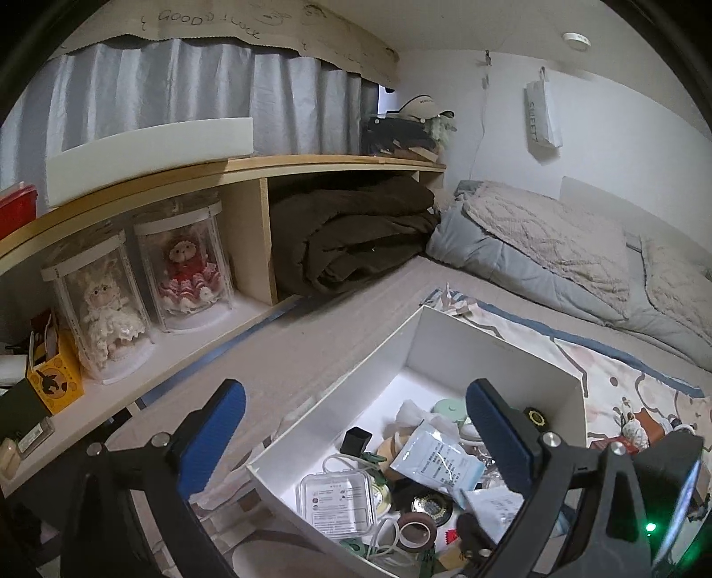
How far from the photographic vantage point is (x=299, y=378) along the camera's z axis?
1.323 feet

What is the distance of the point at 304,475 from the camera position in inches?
9.72

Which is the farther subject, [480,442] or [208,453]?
[480,442]

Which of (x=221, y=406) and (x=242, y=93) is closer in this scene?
(x=221, y=406)

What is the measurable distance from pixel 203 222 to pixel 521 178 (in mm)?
1205

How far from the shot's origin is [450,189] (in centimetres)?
115.8

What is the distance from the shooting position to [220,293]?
19.23 inches

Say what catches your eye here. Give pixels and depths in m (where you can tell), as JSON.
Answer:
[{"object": "folded brown blanket", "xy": [356, 240], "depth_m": 0.521}, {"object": "held sachet", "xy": [494, 507]}, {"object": "white box", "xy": [490, 347], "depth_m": 0.333}]

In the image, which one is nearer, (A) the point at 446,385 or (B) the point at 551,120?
(A) the point at 446,385

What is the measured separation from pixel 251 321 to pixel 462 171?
1.125 m

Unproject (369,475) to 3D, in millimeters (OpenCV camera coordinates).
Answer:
(17, 179, 250)

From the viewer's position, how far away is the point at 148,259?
1.207 ft

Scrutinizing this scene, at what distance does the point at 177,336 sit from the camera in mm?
423

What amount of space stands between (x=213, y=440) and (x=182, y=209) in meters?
0.409

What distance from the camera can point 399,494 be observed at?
0.220 meters

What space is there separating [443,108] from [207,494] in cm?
131.2

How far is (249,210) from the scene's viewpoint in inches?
17.35

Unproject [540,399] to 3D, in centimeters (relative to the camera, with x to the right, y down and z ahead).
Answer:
(26.5, 13.3, 30.4)
